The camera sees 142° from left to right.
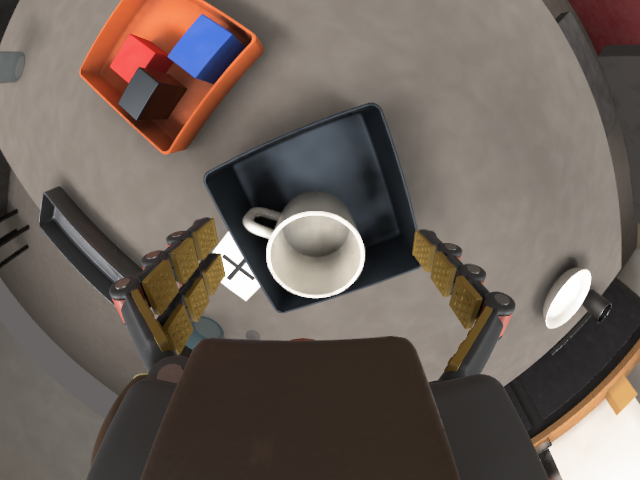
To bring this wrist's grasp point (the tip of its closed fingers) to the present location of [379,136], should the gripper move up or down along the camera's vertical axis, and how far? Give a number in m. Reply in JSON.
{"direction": "up", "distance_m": 0.110}

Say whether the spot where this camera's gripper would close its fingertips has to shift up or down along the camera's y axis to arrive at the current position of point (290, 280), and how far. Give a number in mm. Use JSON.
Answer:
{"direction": "down", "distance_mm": 42}

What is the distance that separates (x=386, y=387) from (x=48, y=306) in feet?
10.222

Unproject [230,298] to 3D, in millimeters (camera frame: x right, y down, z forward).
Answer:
(-146, 95, 397)

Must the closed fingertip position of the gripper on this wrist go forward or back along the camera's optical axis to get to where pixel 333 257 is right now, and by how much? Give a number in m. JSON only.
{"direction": "forward", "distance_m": 0.172}

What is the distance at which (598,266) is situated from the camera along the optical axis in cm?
39.2

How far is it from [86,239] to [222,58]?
1.157 ft

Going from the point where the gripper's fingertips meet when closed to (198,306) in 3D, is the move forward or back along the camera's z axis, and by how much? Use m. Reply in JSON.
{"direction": "back", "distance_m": 0.036}

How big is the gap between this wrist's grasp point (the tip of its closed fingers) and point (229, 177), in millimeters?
177

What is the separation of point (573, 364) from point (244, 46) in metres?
1.826

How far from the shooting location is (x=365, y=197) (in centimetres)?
32.6

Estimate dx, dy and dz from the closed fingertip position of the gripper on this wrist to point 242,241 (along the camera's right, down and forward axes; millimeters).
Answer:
(-81, -1, 100)

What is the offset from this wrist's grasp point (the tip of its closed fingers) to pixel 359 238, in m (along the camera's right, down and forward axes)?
(0.041, -0.005, 0.080)

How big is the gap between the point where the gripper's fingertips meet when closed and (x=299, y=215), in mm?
77

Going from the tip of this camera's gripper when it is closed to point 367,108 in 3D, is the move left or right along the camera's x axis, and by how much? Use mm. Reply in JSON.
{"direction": "right", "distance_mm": 50}

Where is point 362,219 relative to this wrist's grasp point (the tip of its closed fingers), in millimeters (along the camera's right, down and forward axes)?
(59, -30, 170)

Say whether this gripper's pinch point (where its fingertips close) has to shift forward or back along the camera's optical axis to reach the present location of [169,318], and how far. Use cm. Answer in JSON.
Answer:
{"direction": "back", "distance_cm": 6.3}

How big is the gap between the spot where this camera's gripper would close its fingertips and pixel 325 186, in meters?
0.167

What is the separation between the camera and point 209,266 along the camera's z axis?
15.3cm

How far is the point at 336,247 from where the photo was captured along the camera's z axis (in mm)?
348
